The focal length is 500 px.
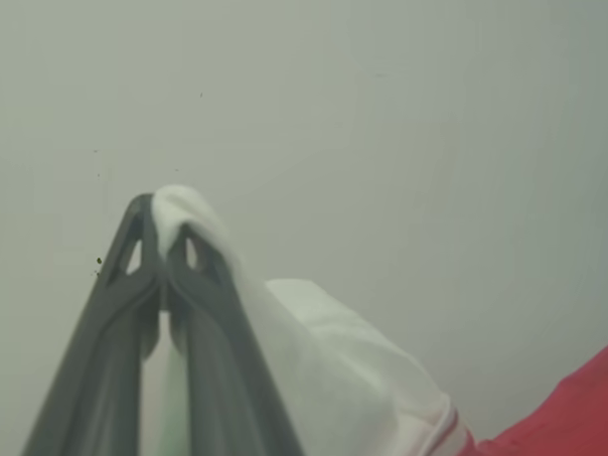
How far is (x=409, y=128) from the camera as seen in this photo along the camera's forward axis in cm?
55.6

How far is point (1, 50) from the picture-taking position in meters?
0.368

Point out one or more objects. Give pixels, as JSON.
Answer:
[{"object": "white sleeve", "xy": [343, 370]}]

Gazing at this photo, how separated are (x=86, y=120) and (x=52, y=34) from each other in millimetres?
83

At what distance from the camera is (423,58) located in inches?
21.75

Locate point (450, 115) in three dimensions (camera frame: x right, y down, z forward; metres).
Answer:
(0.157, -0.125, 0.576)

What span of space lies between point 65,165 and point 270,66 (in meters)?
0.222

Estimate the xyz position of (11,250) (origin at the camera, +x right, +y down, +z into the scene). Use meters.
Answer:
(-0.245, 0.022, 0.379)

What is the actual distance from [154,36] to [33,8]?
0.112 m

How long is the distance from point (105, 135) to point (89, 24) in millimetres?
103

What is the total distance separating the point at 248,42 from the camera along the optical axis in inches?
18.55

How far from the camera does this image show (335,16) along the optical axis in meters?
0.508

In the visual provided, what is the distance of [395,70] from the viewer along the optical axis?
542mm

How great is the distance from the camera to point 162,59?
0.434 m

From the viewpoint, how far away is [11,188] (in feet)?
1.236
